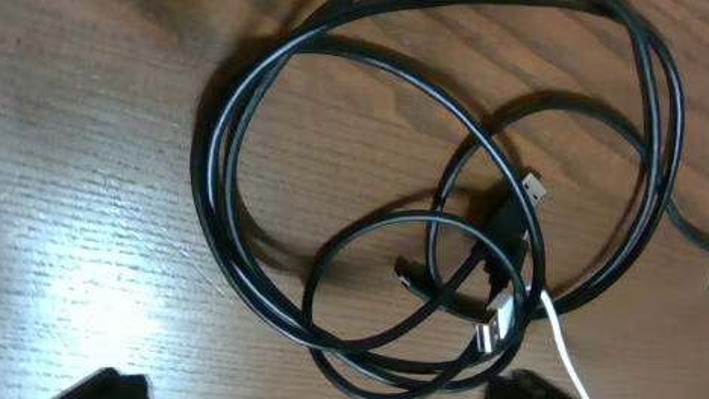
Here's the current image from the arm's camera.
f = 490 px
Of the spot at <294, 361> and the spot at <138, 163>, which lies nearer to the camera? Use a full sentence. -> In the depth comparison of the spot at <294, 361> and the spot at <138, 163>, the closer one is the spot at <138, 163>.
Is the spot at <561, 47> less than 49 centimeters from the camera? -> Yes.
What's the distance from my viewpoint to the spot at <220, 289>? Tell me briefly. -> The depth at the spot at <220, 289> is 19.2 centimeters.
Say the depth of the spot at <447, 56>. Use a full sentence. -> Seen from the camera, the spot at <447, 56> lies at a depth of 18.9 centimeters.
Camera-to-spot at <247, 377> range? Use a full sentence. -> From the viewpoint of this photo, the spot at <247, 377> is 21.5 centimeters away.
